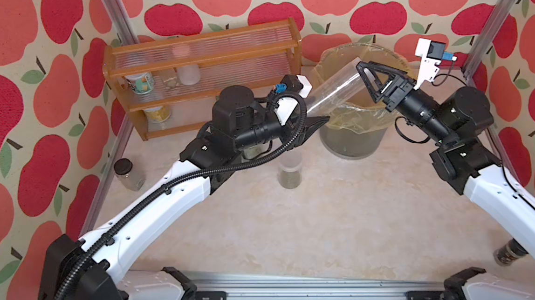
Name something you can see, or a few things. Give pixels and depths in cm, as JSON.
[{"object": "white bottle on shelf", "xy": [189, 75], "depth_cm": 96.9}, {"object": "small black lid spice jar", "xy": [134, 180], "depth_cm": 91.0}, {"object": "yellow container lower shelf", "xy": [157, 115], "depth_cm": 103.8}, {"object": "small glass jar on shelf", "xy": [172, 85], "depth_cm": 96.5}]
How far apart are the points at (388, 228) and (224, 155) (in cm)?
53.5
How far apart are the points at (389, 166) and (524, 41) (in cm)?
53.6
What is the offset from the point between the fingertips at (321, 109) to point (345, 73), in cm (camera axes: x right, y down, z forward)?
4.2, -7.0, -3.9
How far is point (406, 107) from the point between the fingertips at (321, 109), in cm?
16.5
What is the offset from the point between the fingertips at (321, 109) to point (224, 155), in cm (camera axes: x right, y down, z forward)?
-17.1, 7.2, -13.6
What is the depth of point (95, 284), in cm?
38.9
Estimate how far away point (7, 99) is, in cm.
66.6
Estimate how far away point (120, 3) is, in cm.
106.1
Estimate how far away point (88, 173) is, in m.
0.95
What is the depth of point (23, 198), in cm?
69.1
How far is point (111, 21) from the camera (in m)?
1.08
